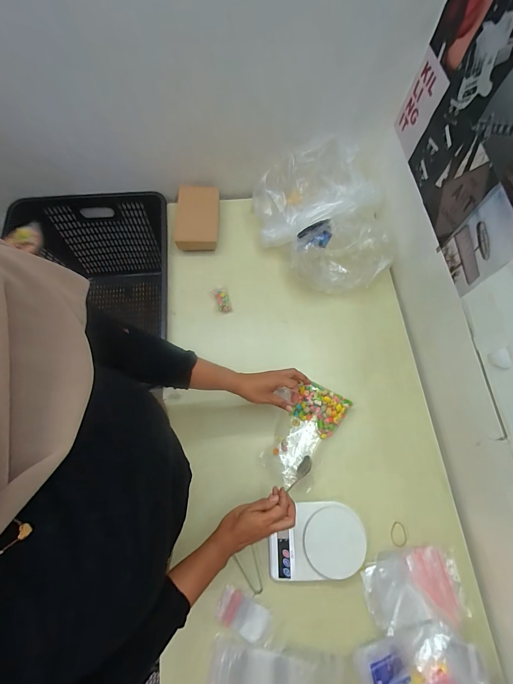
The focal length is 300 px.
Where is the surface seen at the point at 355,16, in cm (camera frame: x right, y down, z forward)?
(20.2, -66.3, 61.9)

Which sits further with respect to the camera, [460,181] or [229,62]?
[229,62]

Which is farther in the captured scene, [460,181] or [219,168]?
[219,168]

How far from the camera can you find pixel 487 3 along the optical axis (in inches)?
18.59

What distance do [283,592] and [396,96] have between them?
1.15 m

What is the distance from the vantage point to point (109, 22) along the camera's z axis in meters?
0.52

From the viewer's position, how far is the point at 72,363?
0.820 feet

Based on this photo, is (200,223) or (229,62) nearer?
(229,62)

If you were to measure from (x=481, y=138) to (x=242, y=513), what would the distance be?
739 mm

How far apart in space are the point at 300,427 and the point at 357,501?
184 millimetres

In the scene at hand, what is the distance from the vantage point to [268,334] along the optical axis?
2.601 ft

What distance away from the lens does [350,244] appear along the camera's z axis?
730 mm

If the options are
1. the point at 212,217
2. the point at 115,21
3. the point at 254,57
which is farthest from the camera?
the point at 212,217

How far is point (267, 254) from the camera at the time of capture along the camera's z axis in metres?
0.81

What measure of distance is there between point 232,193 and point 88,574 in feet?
2.91

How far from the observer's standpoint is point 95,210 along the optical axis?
0.88 meters

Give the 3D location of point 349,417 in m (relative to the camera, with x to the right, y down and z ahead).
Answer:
(0.216, 0.175, 0.702)

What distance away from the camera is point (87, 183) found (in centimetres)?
82.2

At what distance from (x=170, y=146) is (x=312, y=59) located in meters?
0.40

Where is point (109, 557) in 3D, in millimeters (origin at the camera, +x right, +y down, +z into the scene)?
(-134, 197, 276)

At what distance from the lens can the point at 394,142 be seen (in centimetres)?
74.1

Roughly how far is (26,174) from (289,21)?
718 mm

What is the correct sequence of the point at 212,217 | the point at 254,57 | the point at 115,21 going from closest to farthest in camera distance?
the point at 115,21
the point at 254,57
the point at 212,217
